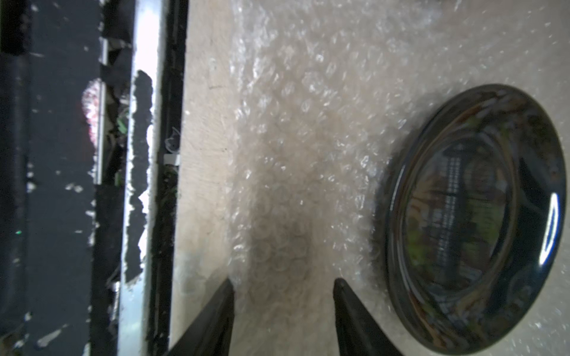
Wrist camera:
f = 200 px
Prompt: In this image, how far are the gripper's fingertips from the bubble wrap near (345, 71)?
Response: 10.7 centimetres.

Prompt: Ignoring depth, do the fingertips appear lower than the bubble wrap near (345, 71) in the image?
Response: Yes.

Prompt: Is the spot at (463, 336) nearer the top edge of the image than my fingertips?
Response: No.

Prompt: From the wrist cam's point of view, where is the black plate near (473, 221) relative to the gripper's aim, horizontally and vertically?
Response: 13.1 centimetres right; 0.1 centimetres up.

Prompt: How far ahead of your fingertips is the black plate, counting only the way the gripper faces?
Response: 4.9 centimetres.

